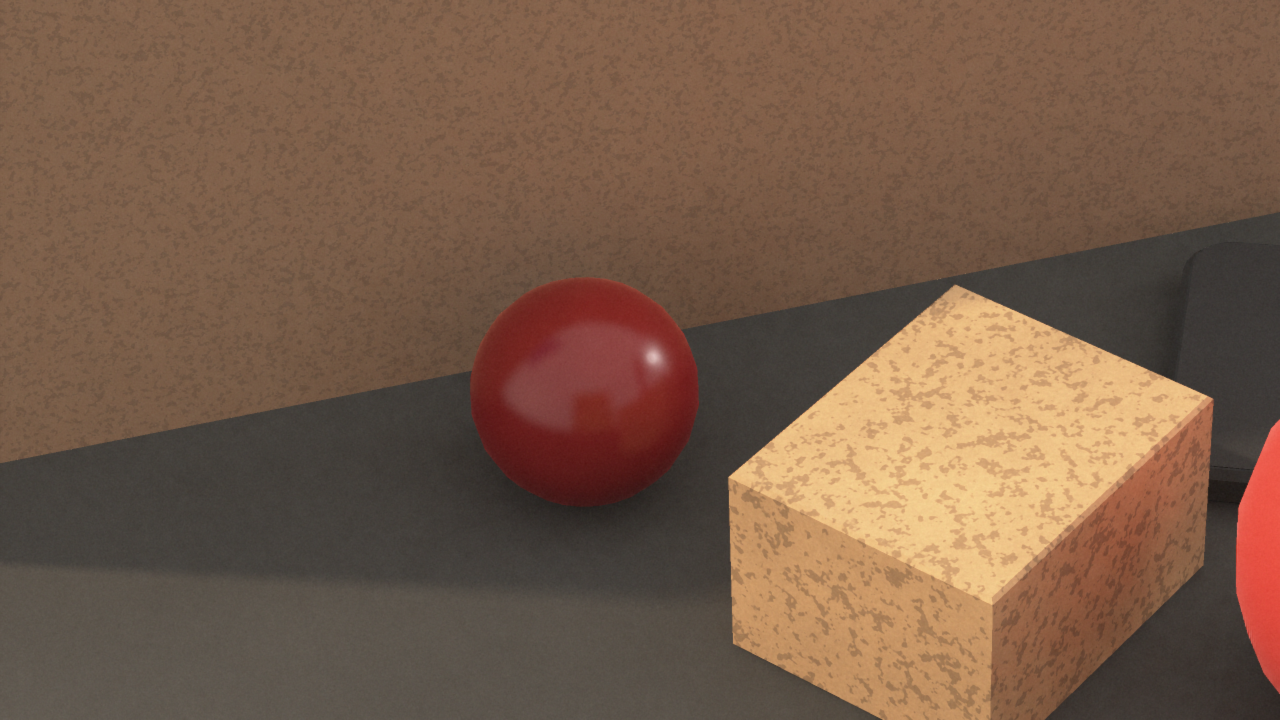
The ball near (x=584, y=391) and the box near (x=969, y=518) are 8.1cm apart.
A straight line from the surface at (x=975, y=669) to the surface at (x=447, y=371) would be 15.1cm long.
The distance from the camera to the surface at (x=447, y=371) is 85.8cm.
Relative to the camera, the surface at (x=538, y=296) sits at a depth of 81.1cm.
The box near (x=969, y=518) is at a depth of 75.8cm.
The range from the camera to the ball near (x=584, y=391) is 79.8cm.
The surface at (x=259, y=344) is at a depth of 84.2cm.
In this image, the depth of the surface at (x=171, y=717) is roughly 78.5cm.
